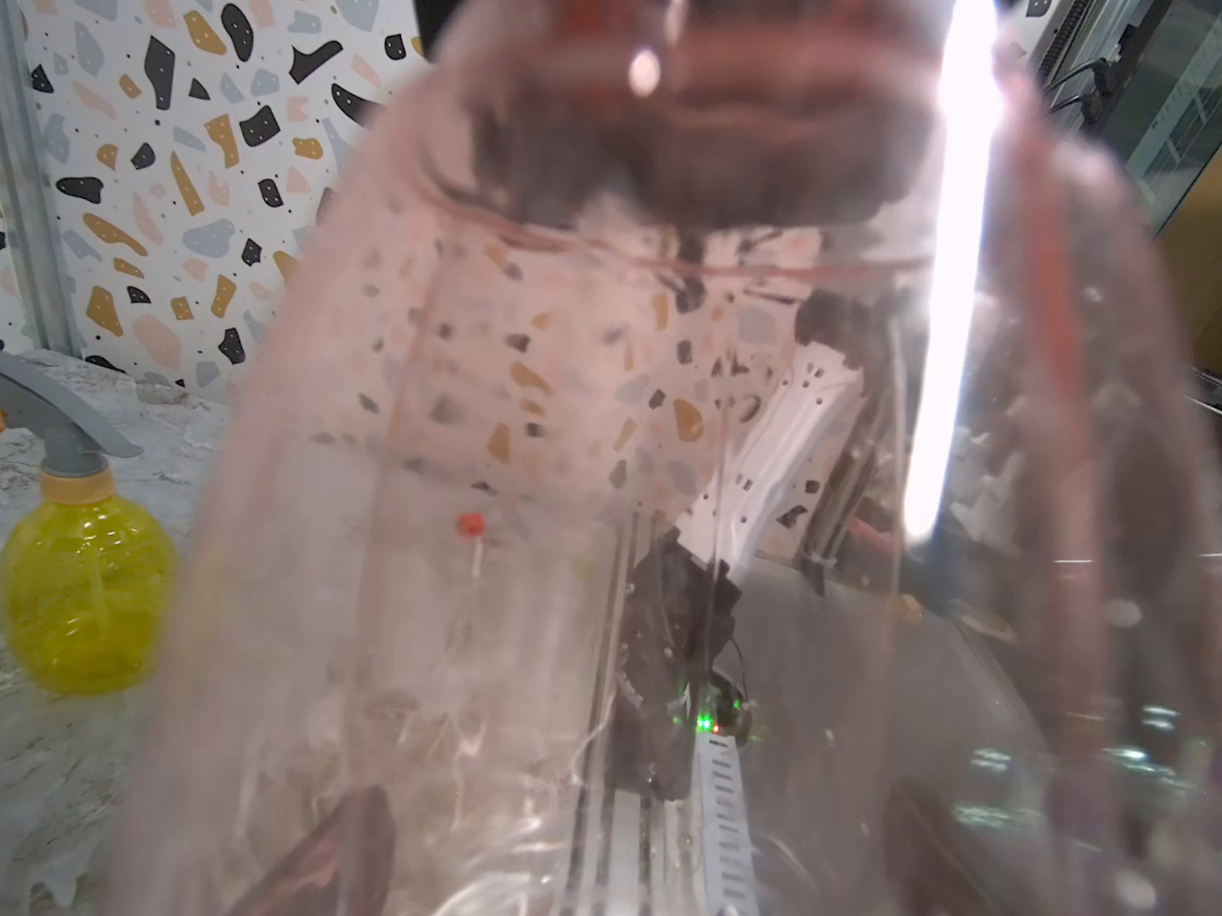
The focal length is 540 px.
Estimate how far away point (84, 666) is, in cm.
33.7
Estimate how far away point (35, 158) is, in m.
0.58
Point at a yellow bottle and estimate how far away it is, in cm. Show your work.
Pixel: (85, 568)
Endpoints: (29, 366), (114, 689)
Apparent size = √((114 − 29)² + (689 − 366)²) = 334 px
True size ≈ 19.3 cm
Distance from the camera = focal length × true size / apparent size = 540 × 19.3 / 334 = 31.2 cm
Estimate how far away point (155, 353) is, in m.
0.68
